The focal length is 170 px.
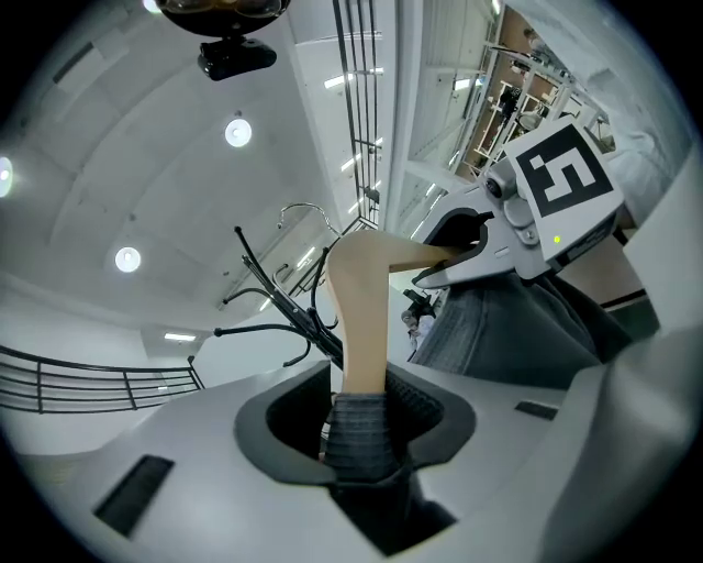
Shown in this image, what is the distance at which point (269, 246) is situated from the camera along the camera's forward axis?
5359mm

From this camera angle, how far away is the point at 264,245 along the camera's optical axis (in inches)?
203.55

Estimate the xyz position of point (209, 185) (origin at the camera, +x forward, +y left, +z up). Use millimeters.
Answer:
(2777, 3266, 2212)

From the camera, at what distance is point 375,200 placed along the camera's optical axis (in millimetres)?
4371

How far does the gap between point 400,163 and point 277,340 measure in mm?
3596

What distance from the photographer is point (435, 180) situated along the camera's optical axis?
7.303 feet

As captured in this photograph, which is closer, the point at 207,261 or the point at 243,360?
the point at 243,360

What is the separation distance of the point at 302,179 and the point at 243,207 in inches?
80.18

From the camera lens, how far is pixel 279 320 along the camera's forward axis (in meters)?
2.507

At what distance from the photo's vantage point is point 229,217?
3.680m

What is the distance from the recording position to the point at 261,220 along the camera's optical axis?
457.3 centimetres

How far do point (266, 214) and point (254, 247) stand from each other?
45.39 inches

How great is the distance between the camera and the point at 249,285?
5507 mm

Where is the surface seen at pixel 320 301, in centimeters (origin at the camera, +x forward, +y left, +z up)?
(261.7, 50.8, -32.4)

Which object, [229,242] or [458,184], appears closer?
[458,184]

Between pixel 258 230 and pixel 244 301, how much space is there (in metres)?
2.775

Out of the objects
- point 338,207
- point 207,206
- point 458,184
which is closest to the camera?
point 458,184

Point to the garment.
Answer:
(505, 319)
